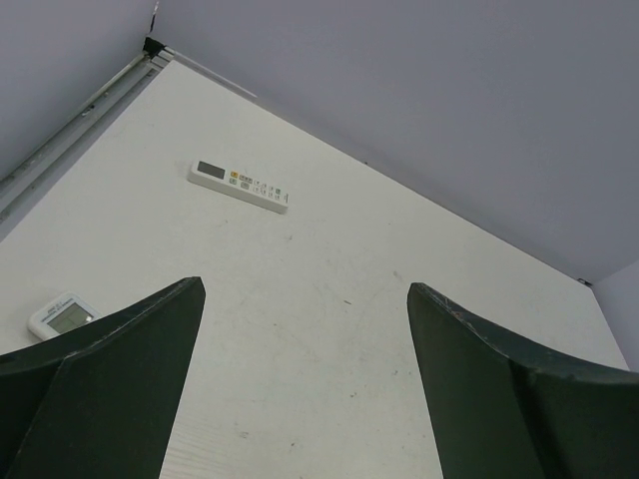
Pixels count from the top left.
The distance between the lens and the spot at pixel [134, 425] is 10 centimeters.
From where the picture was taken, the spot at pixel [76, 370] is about 7 centimeters away.
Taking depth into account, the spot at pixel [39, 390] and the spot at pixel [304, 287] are 47 centimeters apart.
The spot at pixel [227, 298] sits 47 centimeters from the camera.
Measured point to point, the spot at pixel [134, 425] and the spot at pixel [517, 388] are 9 centimeters apart.
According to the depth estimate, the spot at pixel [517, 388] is 7 centimeters from the camera.
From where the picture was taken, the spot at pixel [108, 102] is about 57 centimeters away.
